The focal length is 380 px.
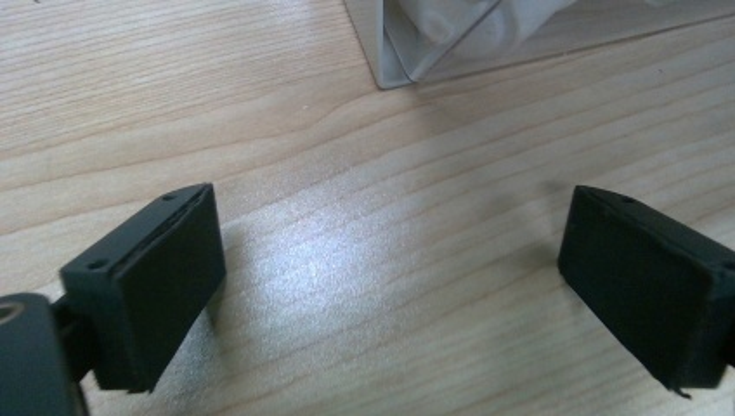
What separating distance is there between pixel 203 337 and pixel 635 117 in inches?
5.69

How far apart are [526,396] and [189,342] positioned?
0.082 meters

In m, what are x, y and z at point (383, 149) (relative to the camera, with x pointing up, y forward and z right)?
(0.018, 0.115, 0.005)

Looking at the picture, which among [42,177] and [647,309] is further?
[42,177]

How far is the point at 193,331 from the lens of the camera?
93 millimetres

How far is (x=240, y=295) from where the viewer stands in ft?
0.315

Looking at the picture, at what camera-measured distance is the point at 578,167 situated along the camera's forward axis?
114 mm

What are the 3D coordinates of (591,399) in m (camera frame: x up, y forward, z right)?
(-0.045, 0.088, 0.053)

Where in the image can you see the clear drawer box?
(408, 52)

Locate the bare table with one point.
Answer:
(260, 104)

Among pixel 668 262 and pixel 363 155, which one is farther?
pixel 363 155

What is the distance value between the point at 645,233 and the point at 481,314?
0.138ft

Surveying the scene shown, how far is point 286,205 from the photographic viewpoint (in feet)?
0.351

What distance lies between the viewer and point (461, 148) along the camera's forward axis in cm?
11.5

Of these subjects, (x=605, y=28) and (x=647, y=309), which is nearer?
(x=647, y=309)

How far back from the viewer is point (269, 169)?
111mm

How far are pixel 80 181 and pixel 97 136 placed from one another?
0.016 metres

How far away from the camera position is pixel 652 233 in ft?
0.217

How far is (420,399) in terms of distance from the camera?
8.8 centimetres
